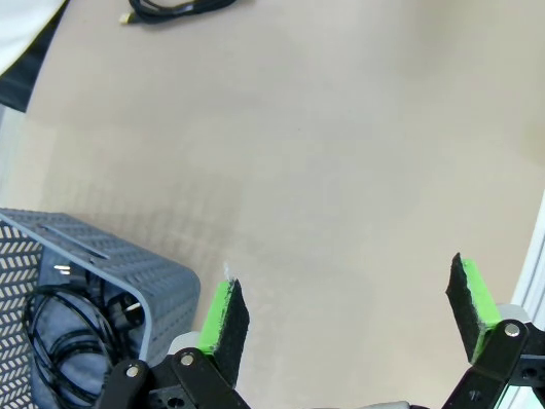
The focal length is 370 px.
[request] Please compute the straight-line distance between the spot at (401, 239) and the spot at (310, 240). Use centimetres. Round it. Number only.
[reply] 8
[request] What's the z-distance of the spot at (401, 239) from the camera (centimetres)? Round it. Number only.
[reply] 33
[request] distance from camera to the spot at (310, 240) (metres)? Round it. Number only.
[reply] 0.34
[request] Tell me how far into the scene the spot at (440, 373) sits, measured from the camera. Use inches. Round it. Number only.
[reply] 13
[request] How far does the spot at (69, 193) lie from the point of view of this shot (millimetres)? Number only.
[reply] 384
